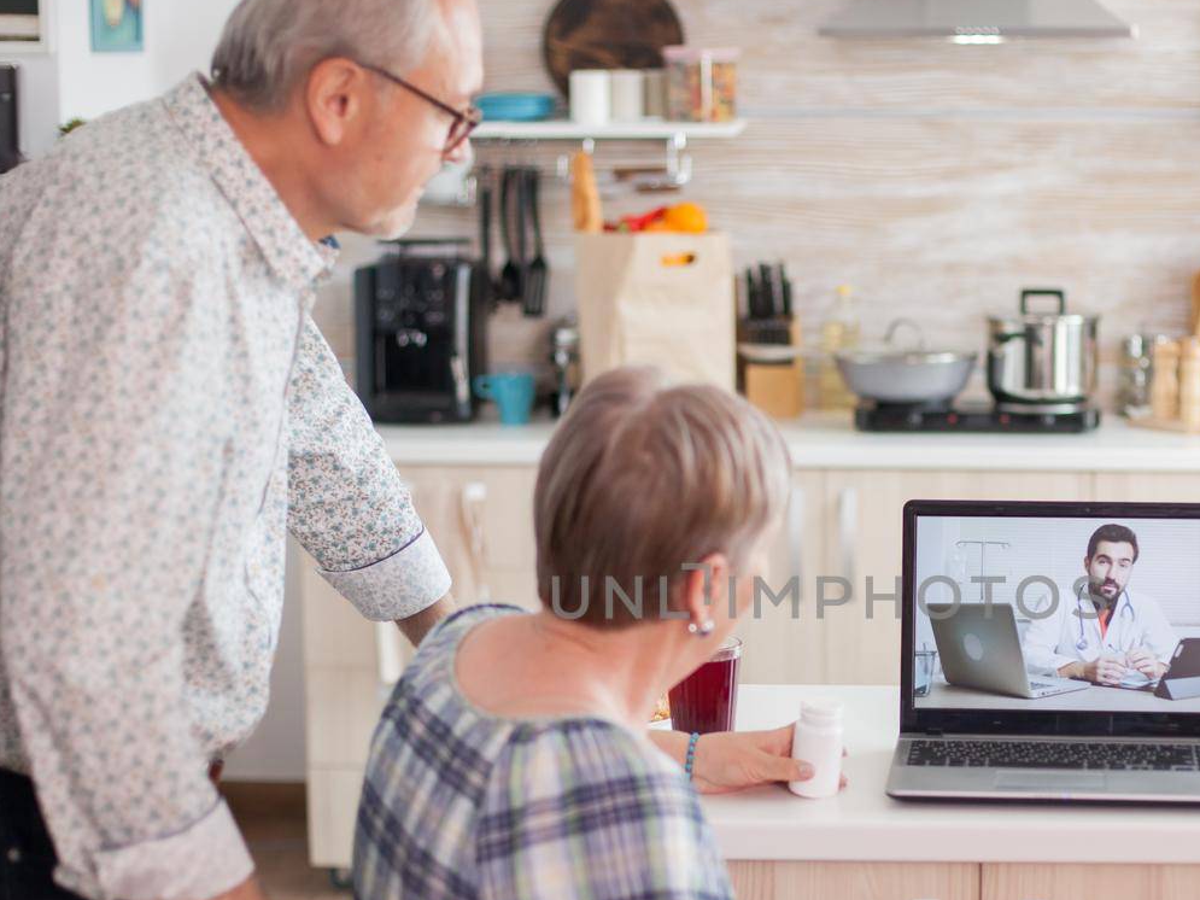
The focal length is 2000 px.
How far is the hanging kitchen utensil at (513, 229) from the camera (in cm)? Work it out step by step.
Opposite edges: (516, 165), (516, 304)
True span ≈ 29.4 cm
Span in the image = 304 - 165 = 139 px
Depth = focal length * true span / span in the image = 2000 * 29.4 / 139 = 423.0 cm
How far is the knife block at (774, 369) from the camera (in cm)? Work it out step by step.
Opposite edges: (775, 317), (779, 421)
True span ≈ 21.1 cm
Span in the image = sqrt((779 - 775)^2 + (421 - 317)^2) = 104 px
Depth = focal length * true span / span in the image = 2000 * 21.1 / 104 = 405.8 cm
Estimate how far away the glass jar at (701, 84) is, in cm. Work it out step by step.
Opposite edges: (700, 47), (700, 122)
True span ≈ 14.8 cm
Span in the image = 122 - 47 = 75 px
Depth = focal length * true span / span in the image = 2000 * 14.8 / 75 = 394.7 cm
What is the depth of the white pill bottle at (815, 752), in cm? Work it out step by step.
Opposite edges: (820, 703), (816, 799)
True span ≈ 9.2 cm
Span in the image = sqrt((820 - 816)^2 + (799 - 703)^2) = 96 px
Depth = focal length * true span / span in the image = 2000 * 9.2 / 96 = 191.7 cm
